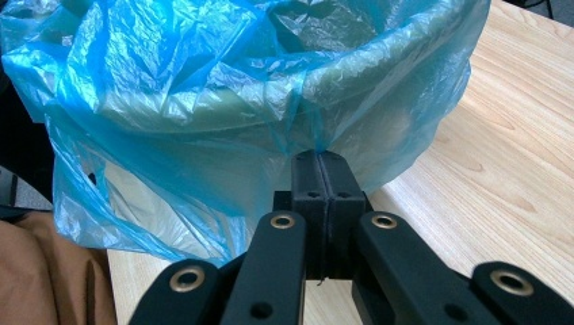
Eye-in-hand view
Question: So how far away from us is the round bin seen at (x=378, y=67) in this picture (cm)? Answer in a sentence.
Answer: Looking through the camera, the round bin seen at (x=378, y=67) is about 9.2 centimeters away.

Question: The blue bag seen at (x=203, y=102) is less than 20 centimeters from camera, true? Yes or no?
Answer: yes

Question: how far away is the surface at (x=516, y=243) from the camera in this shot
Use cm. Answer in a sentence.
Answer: Measured from the camera, the surface at (x=516, y=243) is 23.5 centimeters away.

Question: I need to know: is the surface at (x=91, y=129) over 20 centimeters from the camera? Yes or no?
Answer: no

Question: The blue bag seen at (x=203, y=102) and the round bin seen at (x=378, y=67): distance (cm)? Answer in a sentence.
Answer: The blue bag seen at (x=203, y=102) and the round bin seen at (x=378, y=67) are 5.5 centimeters apart.

